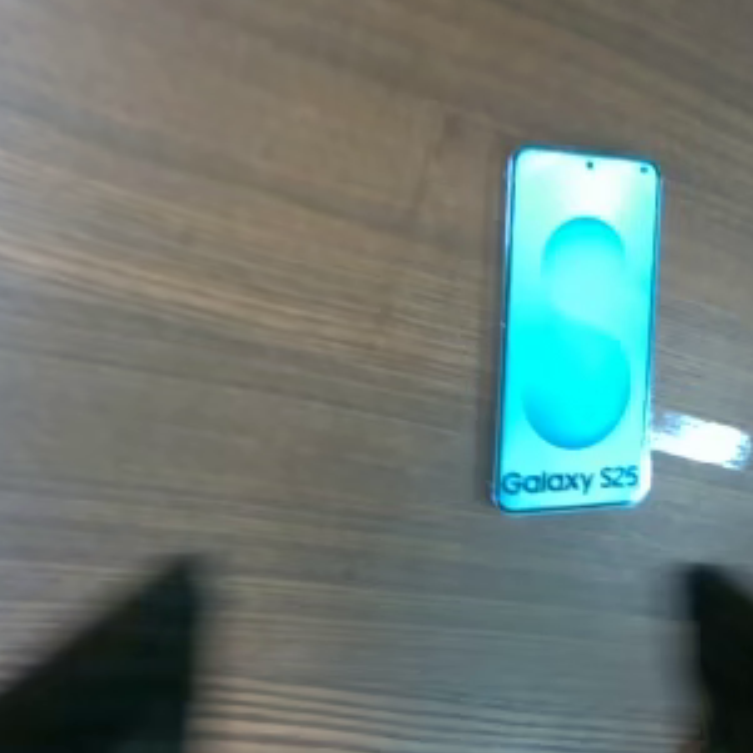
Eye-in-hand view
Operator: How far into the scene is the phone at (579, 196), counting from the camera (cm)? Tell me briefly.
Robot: Close to 33.2 cm.
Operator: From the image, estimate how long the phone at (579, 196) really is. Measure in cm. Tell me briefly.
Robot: 14.7 cm end to end.
